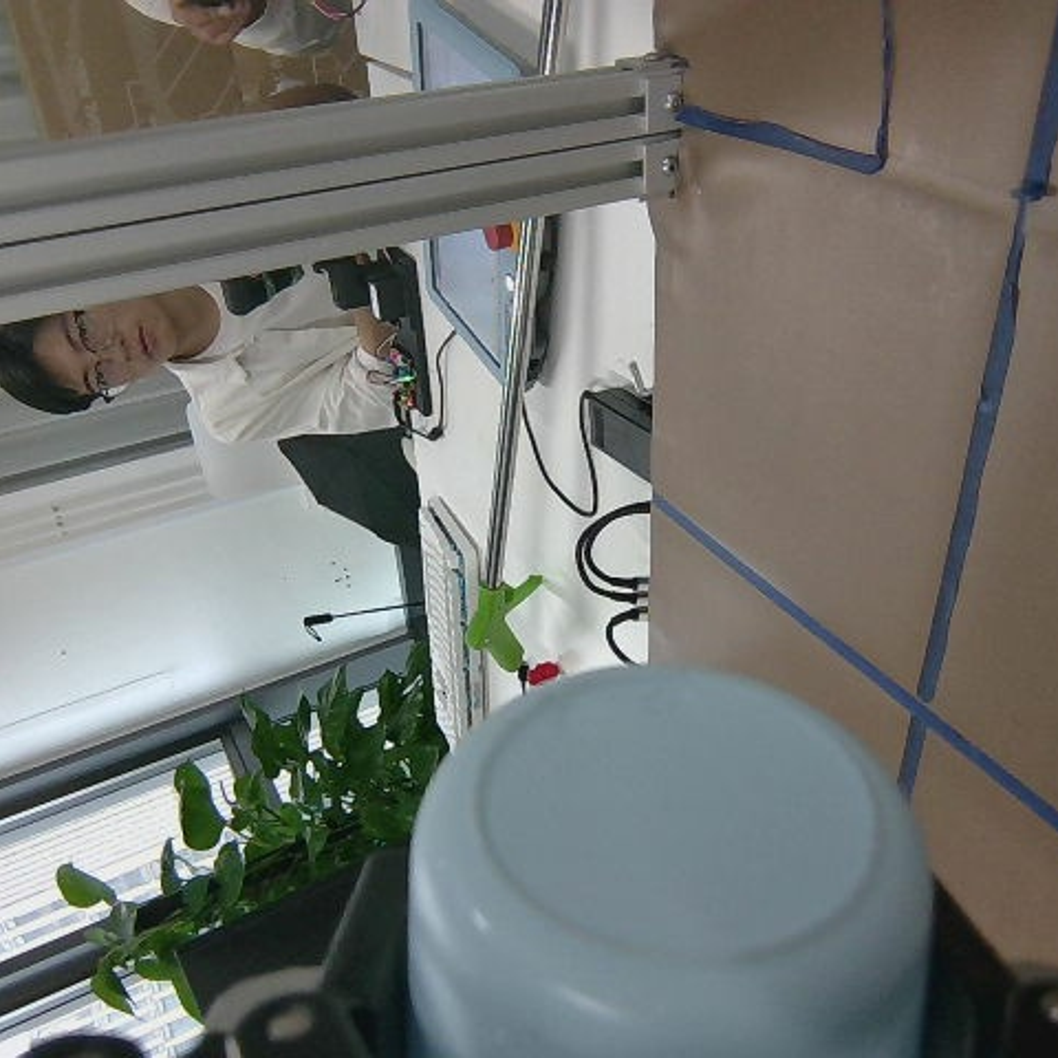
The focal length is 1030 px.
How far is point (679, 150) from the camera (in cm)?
52.7
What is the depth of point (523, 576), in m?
1.150
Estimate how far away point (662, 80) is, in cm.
50.2
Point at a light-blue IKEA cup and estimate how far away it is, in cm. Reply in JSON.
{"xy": [666, 865], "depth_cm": 10.6}
